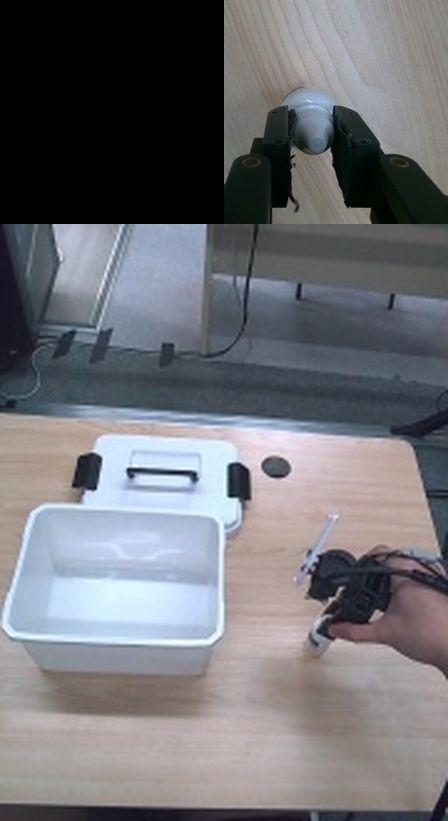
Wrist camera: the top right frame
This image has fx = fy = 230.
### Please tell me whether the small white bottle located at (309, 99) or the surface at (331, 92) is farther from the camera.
The surface at (331, 92).

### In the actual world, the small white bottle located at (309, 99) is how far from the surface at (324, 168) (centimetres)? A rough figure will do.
9cm.

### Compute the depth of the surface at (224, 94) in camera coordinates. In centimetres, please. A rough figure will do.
16cm.

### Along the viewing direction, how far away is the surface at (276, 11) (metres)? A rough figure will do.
0.15m.

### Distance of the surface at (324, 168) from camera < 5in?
No.

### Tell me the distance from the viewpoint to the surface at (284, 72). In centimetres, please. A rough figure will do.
16cm.

